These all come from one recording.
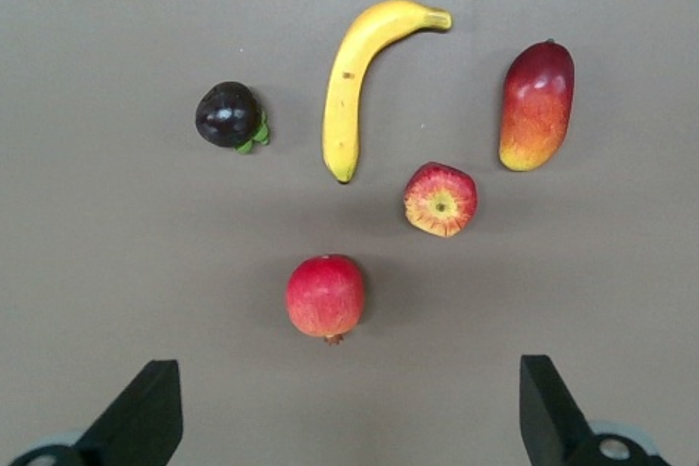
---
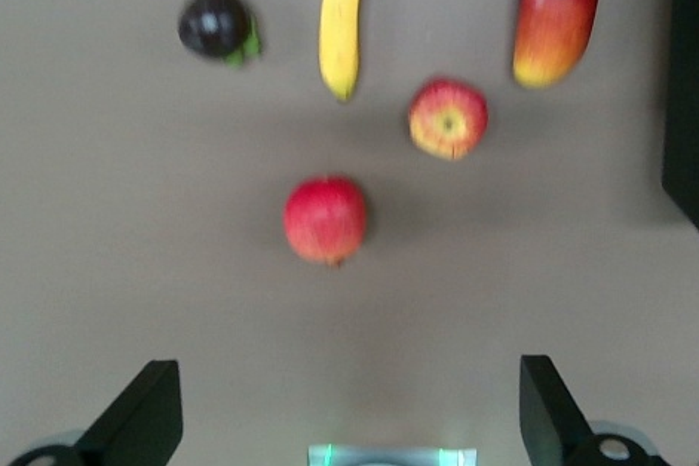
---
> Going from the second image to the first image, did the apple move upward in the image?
No
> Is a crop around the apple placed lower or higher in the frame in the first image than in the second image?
Lower
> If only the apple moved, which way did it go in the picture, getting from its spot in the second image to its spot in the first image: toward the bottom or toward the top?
Toward the bottom
